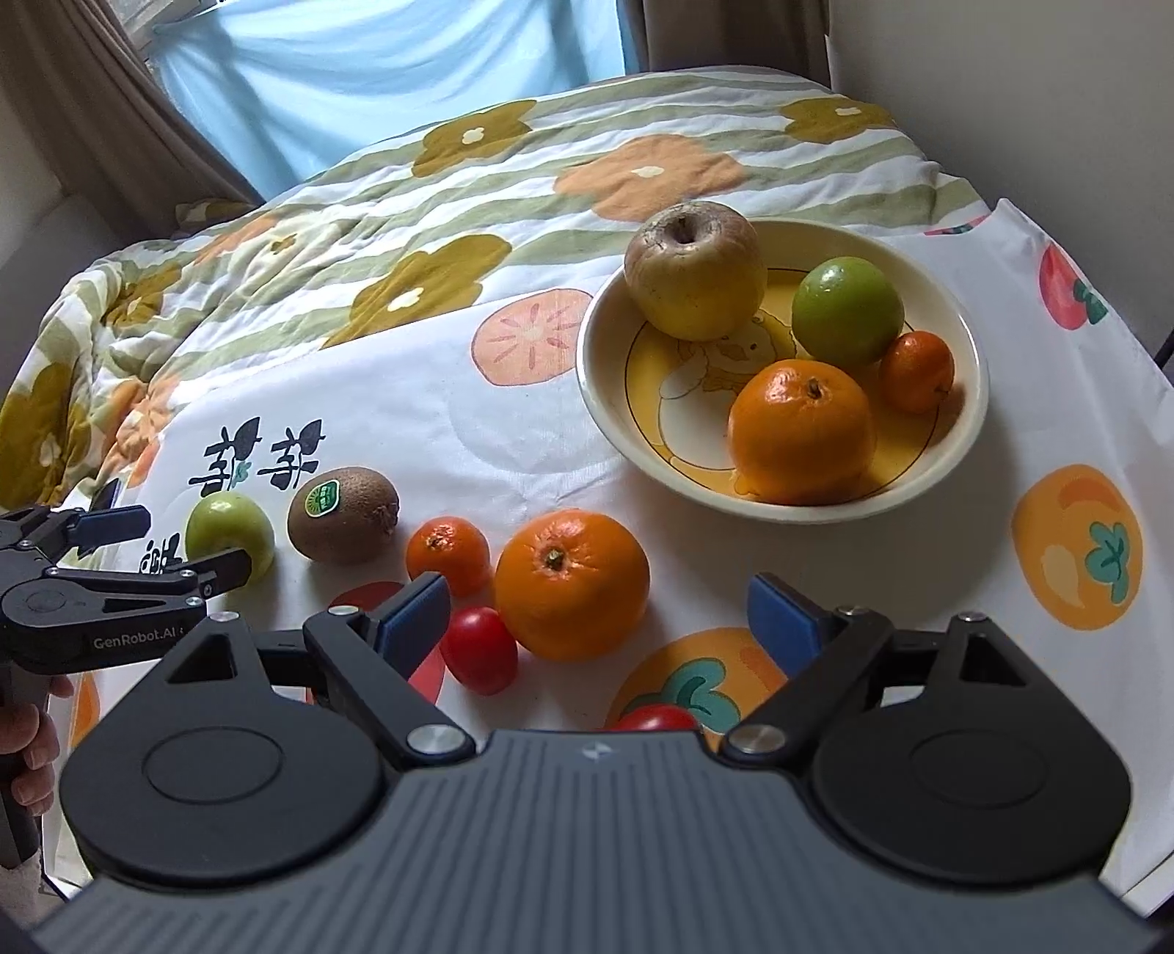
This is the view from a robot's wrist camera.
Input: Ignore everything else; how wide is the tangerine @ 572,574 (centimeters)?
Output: Around 5.7 cm
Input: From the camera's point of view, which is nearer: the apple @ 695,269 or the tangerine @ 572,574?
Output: The tangerine
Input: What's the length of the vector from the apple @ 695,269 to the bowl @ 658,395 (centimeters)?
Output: Around 6.5 cm
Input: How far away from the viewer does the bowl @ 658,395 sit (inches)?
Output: Around 10.5 in
